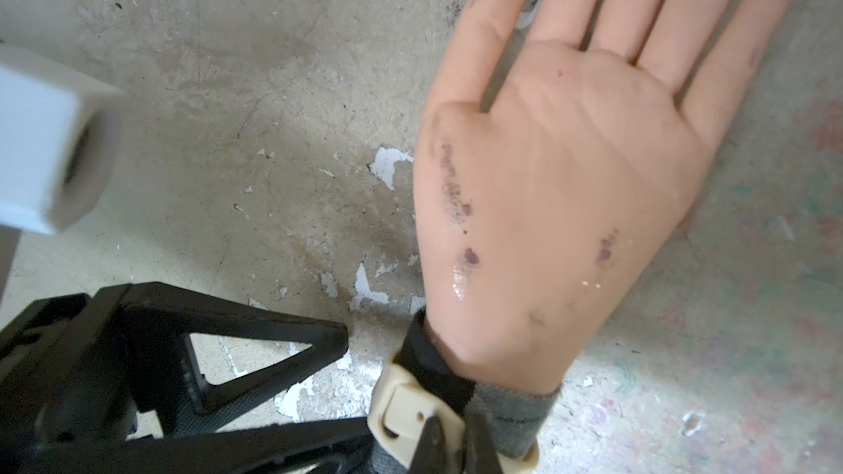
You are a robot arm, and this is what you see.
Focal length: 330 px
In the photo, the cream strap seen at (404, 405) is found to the left of the gripper.
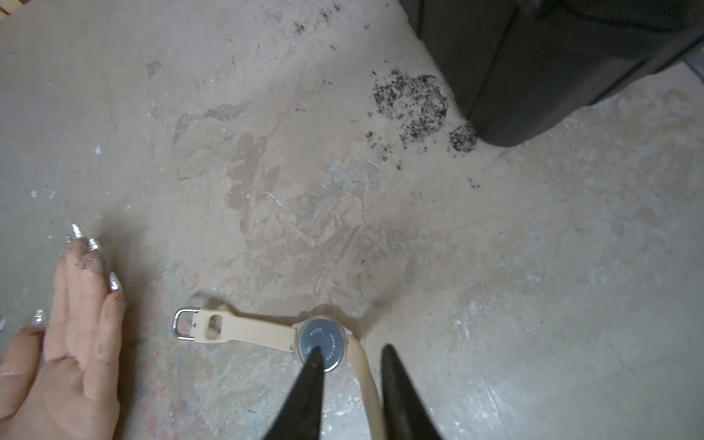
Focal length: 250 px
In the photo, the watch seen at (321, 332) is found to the left of the gripper.
